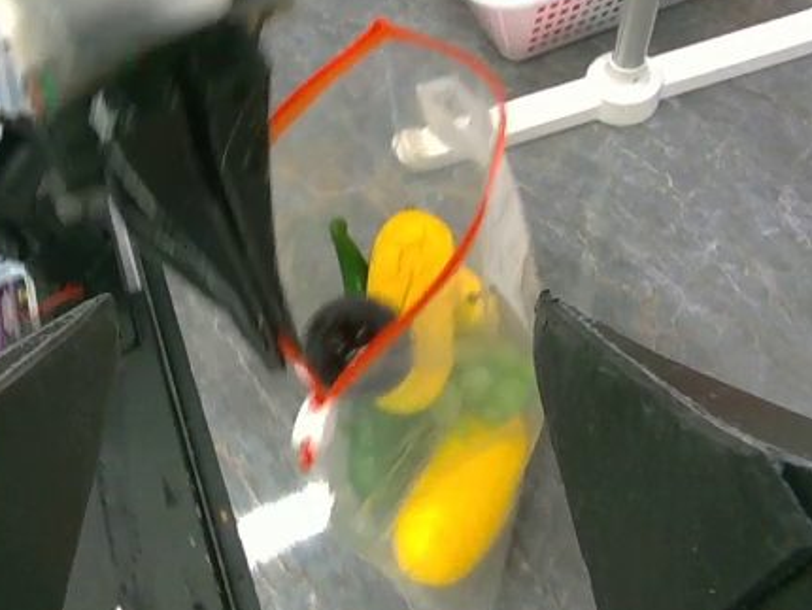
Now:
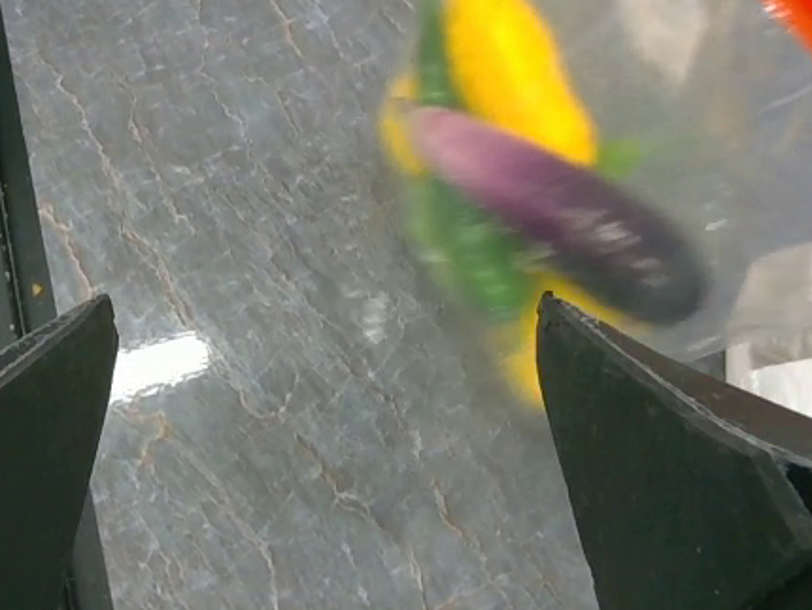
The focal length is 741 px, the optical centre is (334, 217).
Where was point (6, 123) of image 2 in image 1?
[180, 371]
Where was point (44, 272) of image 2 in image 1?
[227, 503]
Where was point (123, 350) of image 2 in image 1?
[300, 569]
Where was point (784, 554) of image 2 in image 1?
on the gripper
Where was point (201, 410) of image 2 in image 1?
out of view
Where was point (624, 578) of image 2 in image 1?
on the gripper
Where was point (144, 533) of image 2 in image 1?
out of view
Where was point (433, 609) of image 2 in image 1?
out of view
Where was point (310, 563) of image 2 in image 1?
out of view
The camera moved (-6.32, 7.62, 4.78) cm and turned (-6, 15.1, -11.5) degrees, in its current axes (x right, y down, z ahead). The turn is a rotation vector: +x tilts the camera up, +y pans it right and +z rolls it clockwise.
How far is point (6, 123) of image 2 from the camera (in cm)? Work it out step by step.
Same point in image 1: (180, 371)
Lens distortion: small
Corrected for the turn = (180, 371) rotated by (6, -15.1, 11.5) degrees = (-59, 246)
Parallax in y = 246 − 123 = 123 px
Pixels from centre = 246 − 217 = 29 px
Depth = (focal length × move down − pixels from centre × move ahead) ÷ parallax = (741 × 7.62 − 29 × 4.78) ÷ 123 = (5646.42 − 138.62) ÷ 123 = 5507.8 ÷ 123 = 44.8 cm
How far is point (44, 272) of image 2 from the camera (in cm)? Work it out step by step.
Same point in image 1: (227, 503)
Lens distortion: small
Corrected for the turn = (227, 503) rotated by (6, -15.1, 11.5) degrees = (-29, 389)
Parallax in y = 389 − 272 = 117 px
Pixels from centre = 389 − 217 = 172 px
Depth = (focal length × move down − pixels from centre × move ahead) ÷ parallax = (741 × 7.62 − 172 × 4.78) ÷ 117 = (5646.42 − 822.16) ÷ 117 = 4824.26 ÷ 117 = 41.2 cm
